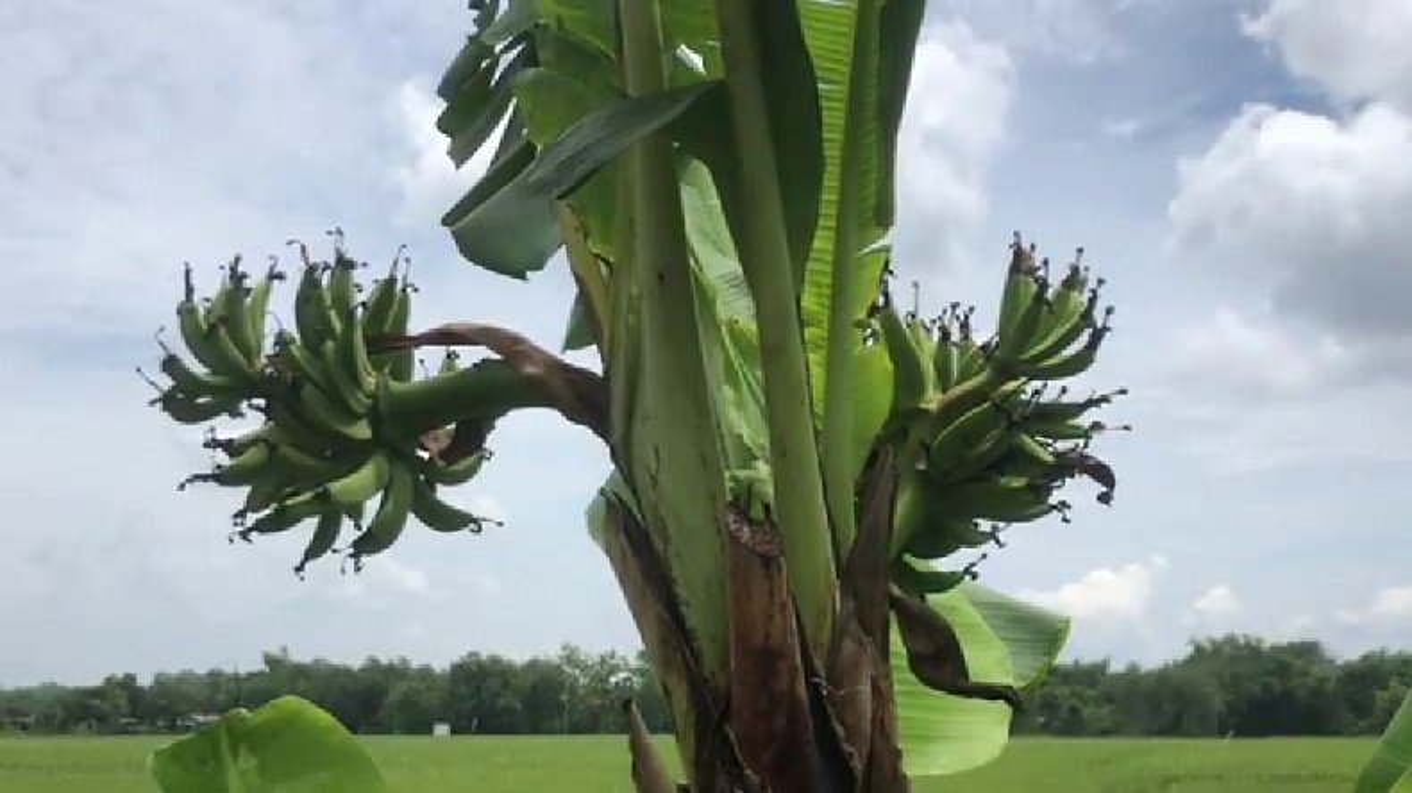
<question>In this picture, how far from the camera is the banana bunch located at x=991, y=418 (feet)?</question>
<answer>8.6</answer>
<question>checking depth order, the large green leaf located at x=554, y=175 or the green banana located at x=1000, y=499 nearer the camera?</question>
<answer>large green leaf</answer>
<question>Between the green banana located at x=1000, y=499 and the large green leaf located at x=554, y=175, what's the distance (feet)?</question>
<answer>2.5</answer>
